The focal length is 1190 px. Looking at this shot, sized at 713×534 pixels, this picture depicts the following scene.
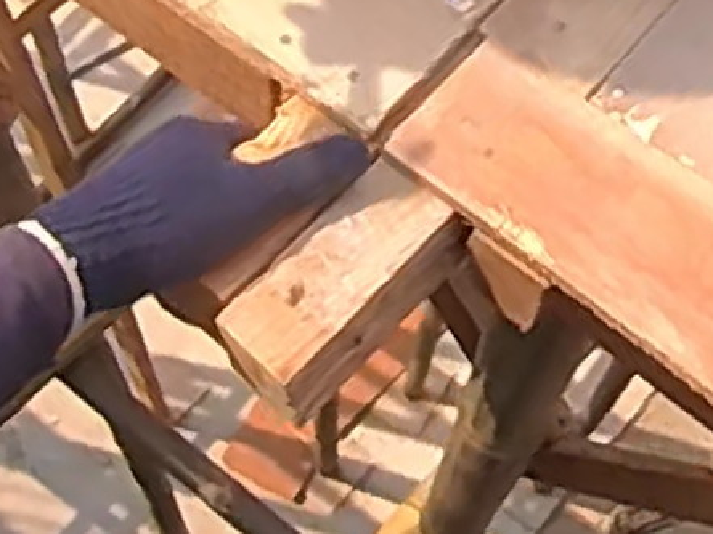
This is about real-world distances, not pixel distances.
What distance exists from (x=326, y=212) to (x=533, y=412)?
15.09 inches

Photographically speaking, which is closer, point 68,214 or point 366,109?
point 68,214

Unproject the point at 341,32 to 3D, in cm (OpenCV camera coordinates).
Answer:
(-0.8, -11.8, 60.2)

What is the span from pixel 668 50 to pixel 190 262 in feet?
0.85

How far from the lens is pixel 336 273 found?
550 mm

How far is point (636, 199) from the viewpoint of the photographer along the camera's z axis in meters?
0.55

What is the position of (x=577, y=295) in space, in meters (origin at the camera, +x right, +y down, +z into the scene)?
(0.100, 0.013, 0.542)

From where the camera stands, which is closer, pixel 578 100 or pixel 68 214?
pixel 68 214

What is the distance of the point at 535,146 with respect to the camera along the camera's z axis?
56.8cm

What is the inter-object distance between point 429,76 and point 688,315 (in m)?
0.17

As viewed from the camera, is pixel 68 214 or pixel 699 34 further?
pixel 699 34

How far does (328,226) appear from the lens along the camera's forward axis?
0.56 metres

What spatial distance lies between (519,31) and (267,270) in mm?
176

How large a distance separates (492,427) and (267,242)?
0.42 m

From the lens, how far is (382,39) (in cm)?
59.8

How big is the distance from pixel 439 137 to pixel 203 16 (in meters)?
0.13

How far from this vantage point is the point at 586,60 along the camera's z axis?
1.937 feet

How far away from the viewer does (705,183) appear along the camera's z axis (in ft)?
1.82

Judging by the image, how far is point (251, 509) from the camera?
5.988 feet

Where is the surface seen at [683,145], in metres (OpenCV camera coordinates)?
(0.156, -0.058, 0.573)

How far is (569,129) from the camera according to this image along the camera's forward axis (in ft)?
1.88
